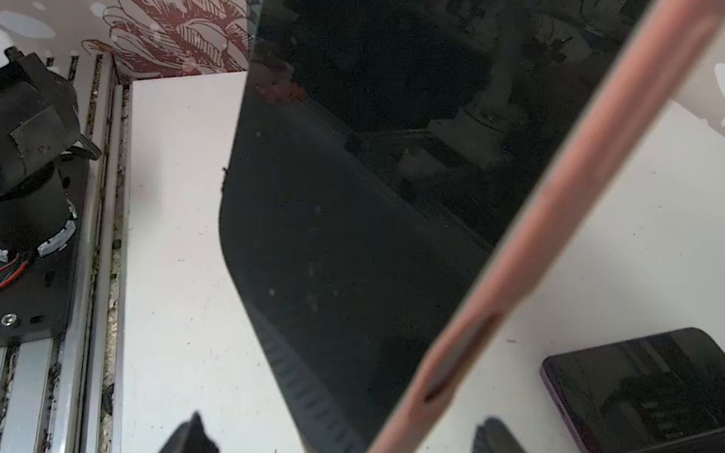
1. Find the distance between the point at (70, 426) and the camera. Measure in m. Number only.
0.343
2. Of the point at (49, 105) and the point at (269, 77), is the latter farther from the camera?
no
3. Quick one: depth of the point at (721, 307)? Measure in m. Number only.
0.462
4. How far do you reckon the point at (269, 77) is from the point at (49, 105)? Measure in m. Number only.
0.329
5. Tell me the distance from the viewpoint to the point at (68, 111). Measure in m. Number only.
0.371
